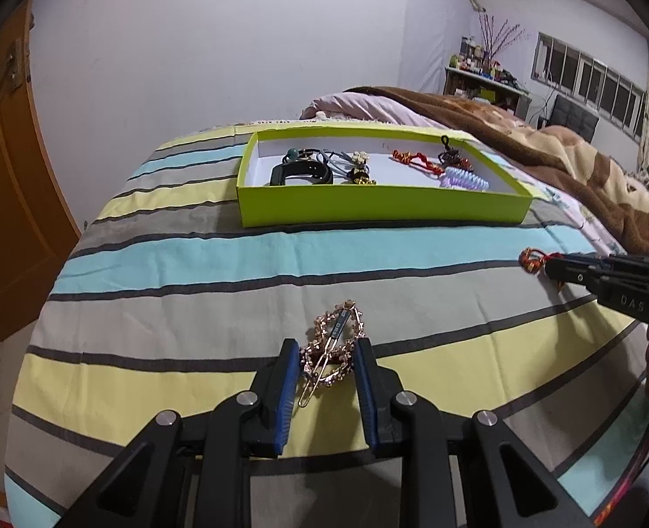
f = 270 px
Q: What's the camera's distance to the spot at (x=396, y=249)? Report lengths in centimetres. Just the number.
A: 18.8
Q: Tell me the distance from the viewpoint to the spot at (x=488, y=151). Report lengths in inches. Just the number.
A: 15.1
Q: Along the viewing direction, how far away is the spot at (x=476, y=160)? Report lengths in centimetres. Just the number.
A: 29.3
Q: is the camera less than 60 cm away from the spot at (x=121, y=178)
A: No.
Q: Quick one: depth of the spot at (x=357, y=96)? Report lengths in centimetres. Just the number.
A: 62.5
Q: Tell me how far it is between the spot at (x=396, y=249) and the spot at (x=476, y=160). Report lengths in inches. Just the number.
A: 8.5
